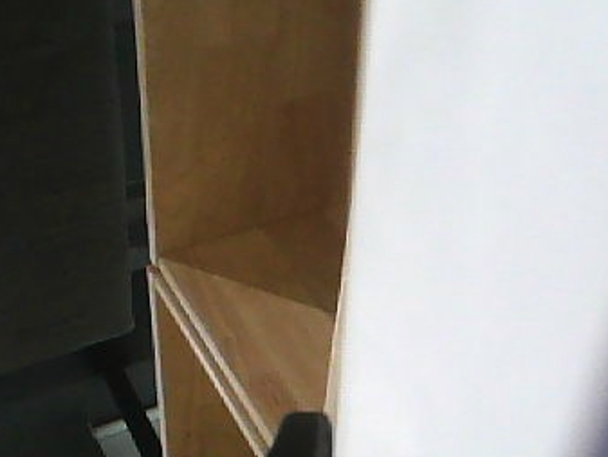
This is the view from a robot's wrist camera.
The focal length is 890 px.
Between the surface at 311,266 and the surface at 491,445, what's closest to the camera?
(a) the surface at 311,266
(b) the surface at 491,445
b
So how far away from us is the surface at 55,185 in this picture?
(a) 1486 millimetres
(b) 2886 millimetres
(c) 765 millimetres
(d) 5603 millimetres
a
Camera distance of the surface at 415,181?
(a) 67 millimetres
(b) 31 millimetres
a
Which is farther from the spot the photo was taken from, the surface at 38,259 or the surface at 460,109?
(a) the surface at 460,109
(b) the surface at 38,259
b
Give me the range from the camera to the surface at 251,217.
(a) 821 millimetres
(b) 1384 millimetres
a
